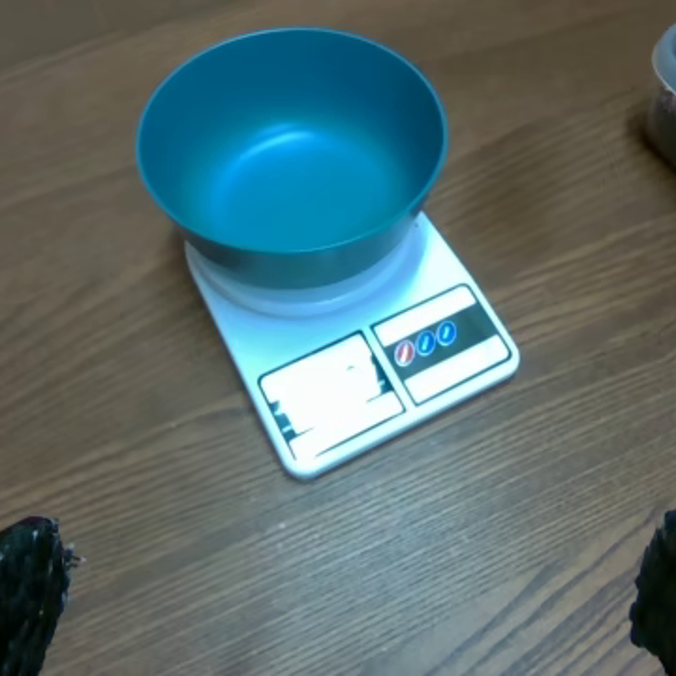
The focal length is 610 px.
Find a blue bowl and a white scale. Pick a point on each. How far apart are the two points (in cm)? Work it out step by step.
Blue bowl: pixel (291, 149), depth ≈ 40.4 cm
White scale: pixel (367, 350), depth ≈ 35.7 cm
Offset across the image ≈ 14.1 cm
Depth offset = 40.4 − 35.7 = 4.7 cm
Distance = √(offset across the image² + depth offset²) = √(14.1² + 4.7²) = 14.9 cm
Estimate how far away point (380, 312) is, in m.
0.367
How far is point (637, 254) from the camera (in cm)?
41.7
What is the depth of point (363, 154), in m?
0.400
